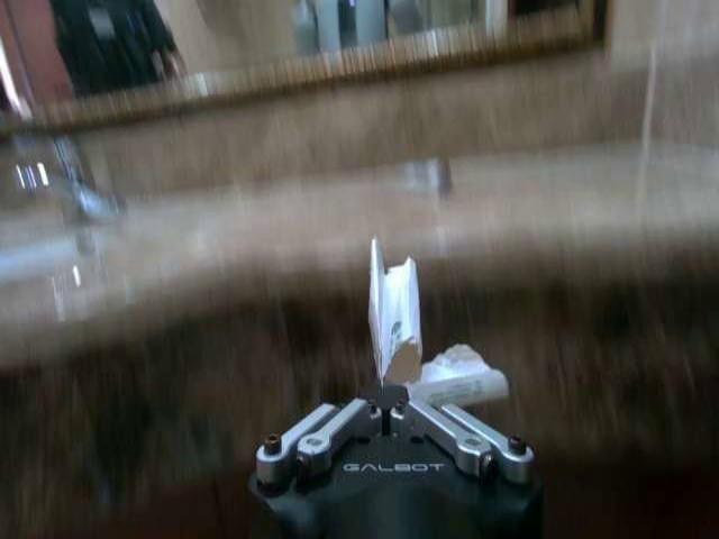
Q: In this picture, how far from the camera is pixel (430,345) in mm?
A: 346 millimeters
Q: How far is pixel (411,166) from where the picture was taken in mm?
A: 677 millimeters
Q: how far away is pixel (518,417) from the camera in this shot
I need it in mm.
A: 341 millimeters
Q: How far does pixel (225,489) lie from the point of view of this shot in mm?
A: 456 millimeters
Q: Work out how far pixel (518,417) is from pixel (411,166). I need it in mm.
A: 423 millimeters
